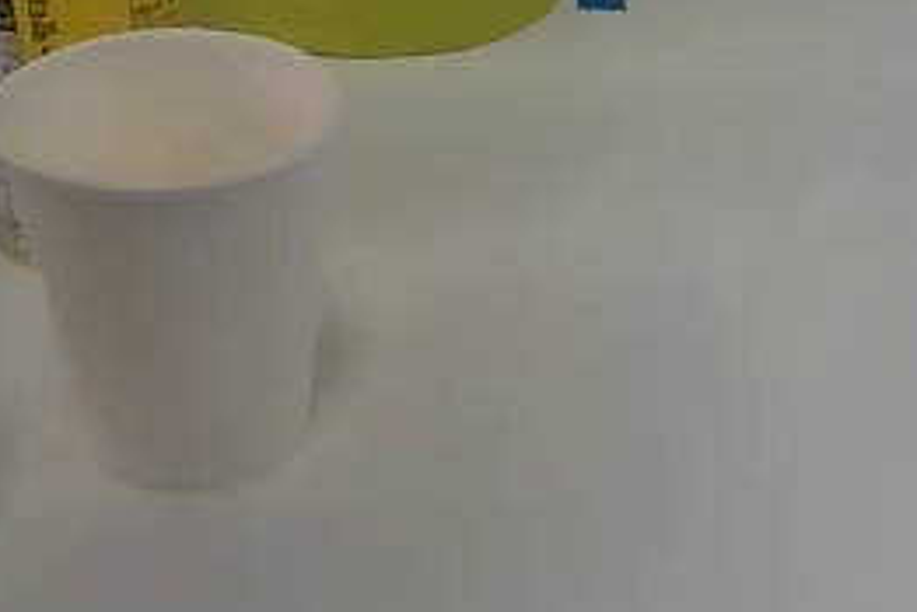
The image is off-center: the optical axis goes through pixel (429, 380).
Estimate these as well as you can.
Give the position of the pale paper cup in the camera frame (x forward, y left, z up), in centimeters. 25.1, 4.7, 2.8
